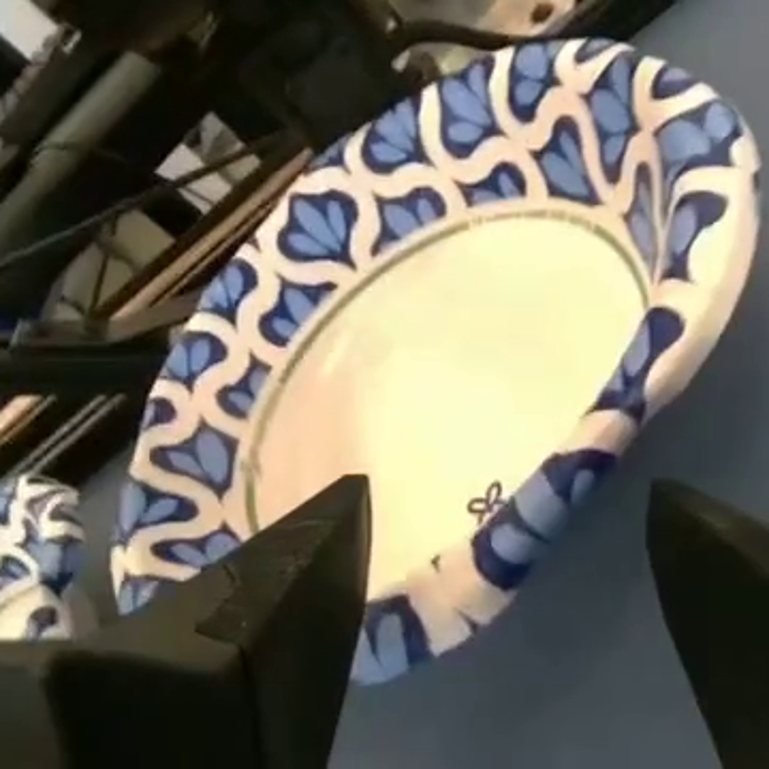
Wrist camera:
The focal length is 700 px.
**Question:** The gripper tips — how far from the bowl @ (466, 308)? Roughly is fine. Write numbers in words.
**Answer:** eleven centimetres

